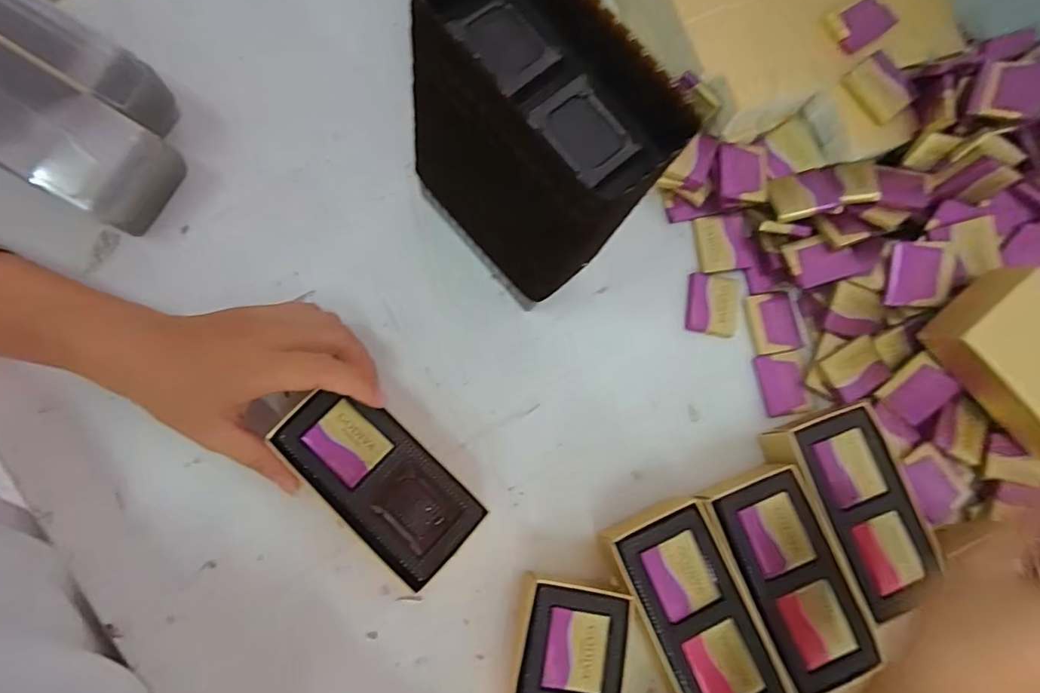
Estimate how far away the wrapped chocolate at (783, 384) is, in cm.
33.2
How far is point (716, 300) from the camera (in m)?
0.334
